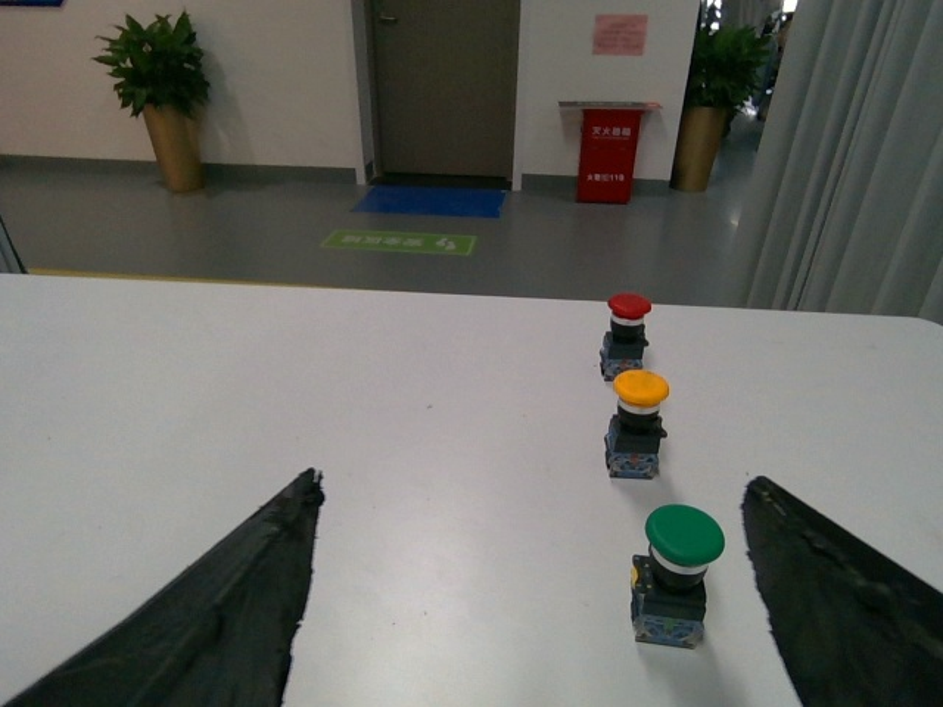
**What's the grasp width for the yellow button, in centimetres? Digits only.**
3.6

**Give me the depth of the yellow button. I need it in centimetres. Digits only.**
39.5

